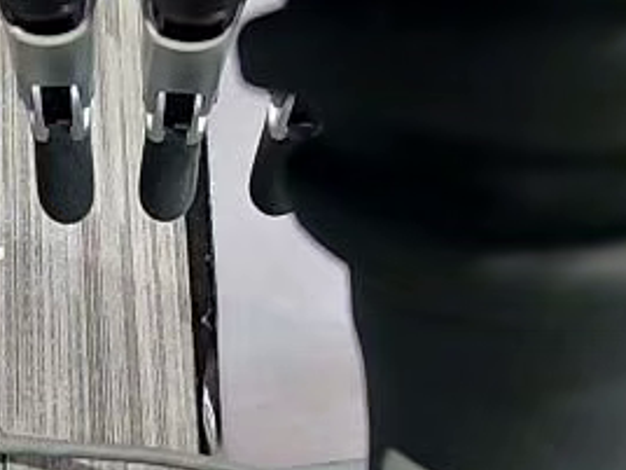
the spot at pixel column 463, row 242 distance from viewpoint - 77 mm.
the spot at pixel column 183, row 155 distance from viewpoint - 178 mm.
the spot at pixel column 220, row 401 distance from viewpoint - 1037 mm.
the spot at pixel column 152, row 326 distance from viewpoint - 1011 mm.
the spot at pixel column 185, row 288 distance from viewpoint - 1109 mm.
